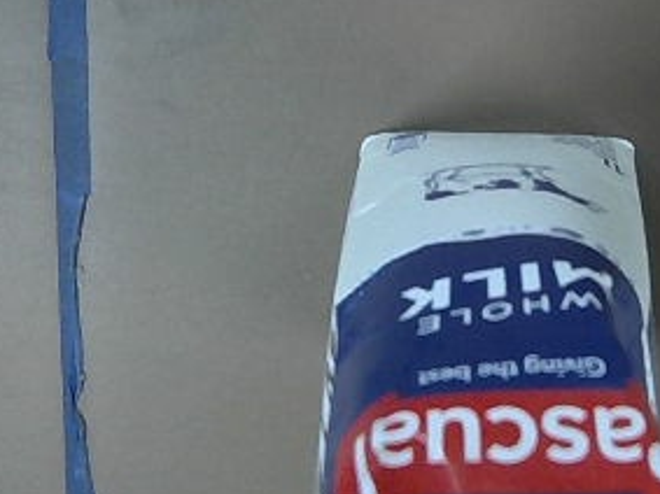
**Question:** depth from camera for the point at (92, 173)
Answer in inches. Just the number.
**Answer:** 12.3

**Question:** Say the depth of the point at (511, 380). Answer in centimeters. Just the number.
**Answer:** 14.8

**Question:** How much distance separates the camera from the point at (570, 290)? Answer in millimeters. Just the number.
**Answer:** 164

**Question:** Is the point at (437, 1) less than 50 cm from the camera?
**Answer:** yes

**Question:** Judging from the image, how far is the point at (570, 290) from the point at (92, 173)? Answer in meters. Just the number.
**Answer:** 0.182

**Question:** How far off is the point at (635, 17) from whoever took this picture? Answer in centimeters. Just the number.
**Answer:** 27.2

